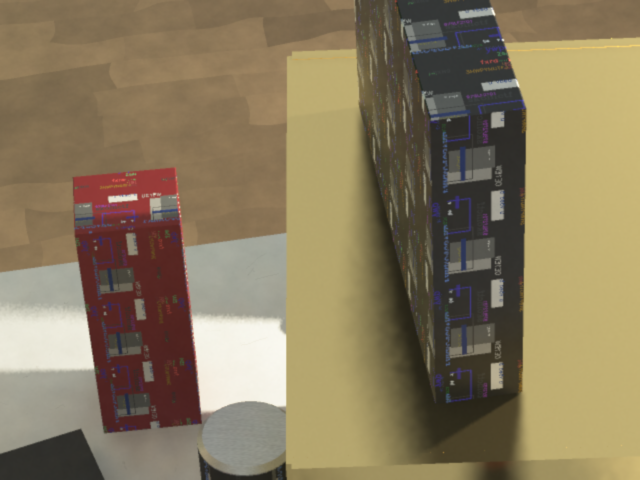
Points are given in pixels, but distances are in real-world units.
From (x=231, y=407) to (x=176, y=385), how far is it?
4.73 inches

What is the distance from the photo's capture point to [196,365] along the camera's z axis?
1945 millimetres

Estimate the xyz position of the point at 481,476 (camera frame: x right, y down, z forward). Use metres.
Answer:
(0.094, 0.138, 1.430)

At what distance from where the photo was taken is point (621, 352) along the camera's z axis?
1485 millimetres

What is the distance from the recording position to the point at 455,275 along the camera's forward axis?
4.568ft

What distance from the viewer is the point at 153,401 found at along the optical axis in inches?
75.66

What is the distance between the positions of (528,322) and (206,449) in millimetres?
351

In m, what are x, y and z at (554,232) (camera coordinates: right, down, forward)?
(0.150, -0.005, 1.569)

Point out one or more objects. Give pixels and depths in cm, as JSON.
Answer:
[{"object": "box", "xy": [137, 299], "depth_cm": 184.9}]

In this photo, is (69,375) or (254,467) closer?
(254,467)

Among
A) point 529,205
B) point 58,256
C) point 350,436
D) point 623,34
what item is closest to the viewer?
point 350,436

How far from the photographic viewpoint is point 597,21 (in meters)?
3.48

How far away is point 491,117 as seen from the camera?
4.330 feet

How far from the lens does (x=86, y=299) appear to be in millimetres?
1844

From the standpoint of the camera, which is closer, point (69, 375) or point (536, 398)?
point (536, 398)

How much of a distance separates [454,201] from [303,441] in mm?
184

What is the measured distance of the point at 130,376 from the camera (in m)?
1.90

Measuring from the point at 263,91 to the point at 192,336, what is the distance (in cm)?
154.4
